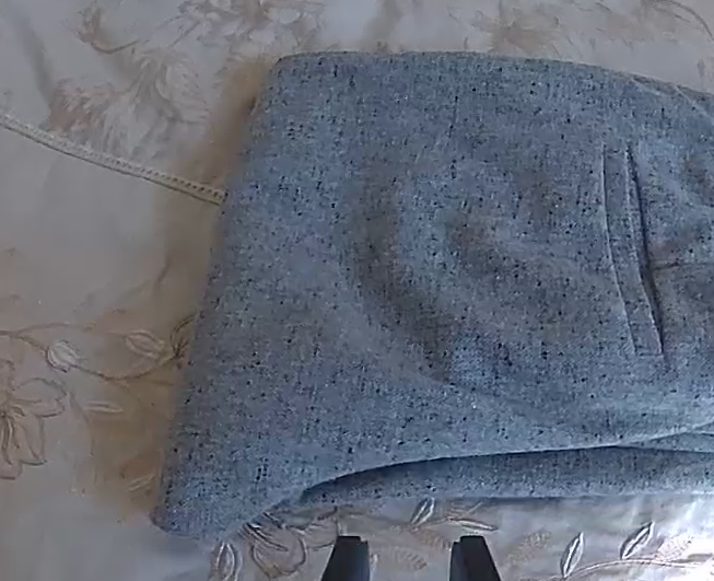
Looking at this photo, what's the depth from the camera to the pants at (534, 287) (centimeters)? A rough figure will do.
Its depth is about 31 cm.

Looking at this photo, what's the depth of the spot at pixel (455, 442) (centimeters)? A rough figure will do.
Its depth is about 28 cm.

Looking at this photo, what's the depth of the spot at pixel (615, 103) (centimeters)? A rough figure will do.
Its depth is about 37 cm.

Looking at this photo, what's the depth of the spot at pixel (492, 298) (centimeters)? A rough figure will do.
Its depth is about 31 cm.

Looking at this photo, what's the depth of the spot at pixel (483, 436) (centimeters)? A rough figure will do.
Its depth is about 28 cm.

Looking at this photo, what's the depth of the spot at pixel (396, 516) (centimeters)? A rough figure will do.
Its depth is about 29 cm.

